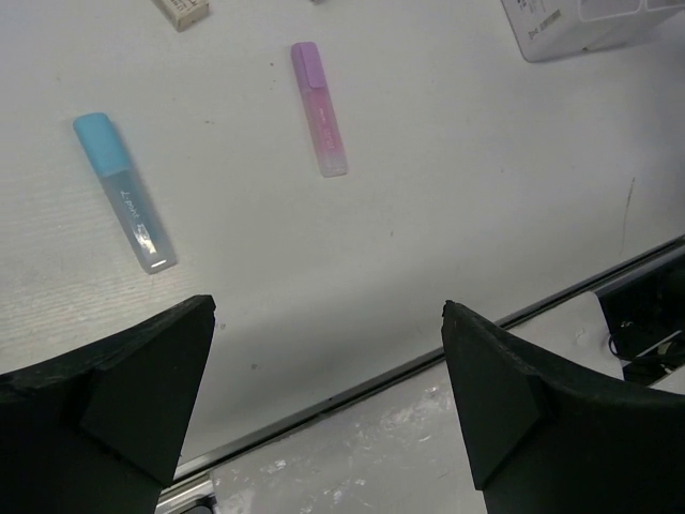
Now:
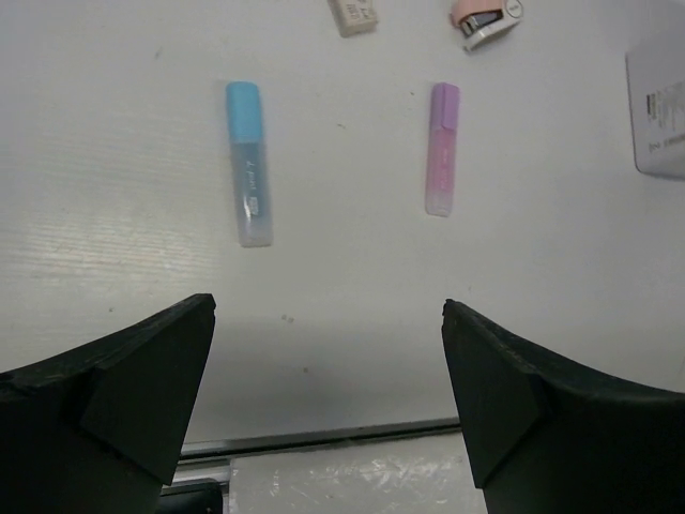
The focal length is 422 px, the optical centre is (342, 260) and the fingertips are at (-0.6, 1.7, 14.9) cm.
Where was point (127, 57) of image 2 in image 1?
out of view
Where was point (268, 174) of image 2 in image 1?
[151, 195]
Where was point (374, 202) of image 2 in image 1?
[268, 185]
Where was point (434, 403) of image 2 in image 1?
[394, 352]
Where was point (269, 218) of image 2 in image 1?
[166, 238]
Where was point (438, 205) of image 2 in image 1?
[332, 165]
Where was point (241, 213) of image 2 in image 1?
[135, 243]
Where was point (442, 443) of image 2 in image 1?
[411, 386]
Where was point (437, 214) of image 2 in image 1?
[334, 175]
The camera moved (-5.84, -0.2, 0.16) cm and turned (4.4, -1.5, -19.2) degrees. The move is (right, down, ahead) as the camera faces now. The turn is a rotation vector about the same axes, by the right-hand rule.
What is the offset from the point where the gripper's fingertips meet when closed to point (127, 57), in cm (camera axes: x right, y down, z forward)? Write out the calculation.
Match in image 1: out of view, so can't triangulate
Depth by eye ≈ 28.9 cm
Right of the camera ≈ -14.9 cm
Down from the camera ≈ -14.1 cm
From the fingertips = (right, down, depth) − fingertips = (-14.9, -14.1, 28.9) − (-0.6, 1.7, 14.9) = (-14.3, -15.8, 14.0) cm
Is that point where the fingertips would close? no
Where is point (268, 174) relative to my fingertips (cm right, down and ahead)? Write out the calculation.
Match in image 1: (151, 195)
Lens distortion: small
With the camera's turn undone = (151, 195) rotated by (-4.4, 1.5, 19.2) degrees = (192, 172)
Shift in x = 192 − 268 = -76 px
Pixels from centre = 192 − 342 = -150 px
Depth = (focal length × move right − pixels from centre × move ahead) / shift = (422 × (-5.84) − (-150) × 0.16) / (-76) = (-2464.48 − (-24)) / (-76) = -2440.48 / (-76) = 32.1 cm
Right of the camera = (x − centre x) × depth / focal length = (268 − 342) × 32.1 / 422 = -5.6 cm
Down from the camera = (y − centre y) × depth / focal length = (174 − 260) × 32.1 / 422 = -6.5 cm
From the fingertips = (right, down, depth) − fingertips = (-5.6, -6.5, 32.1) − (-0.6, 1.7, 14.9) = (-5.0, -8.2, 17.2) cm
Is that point where the fingertips would close? no
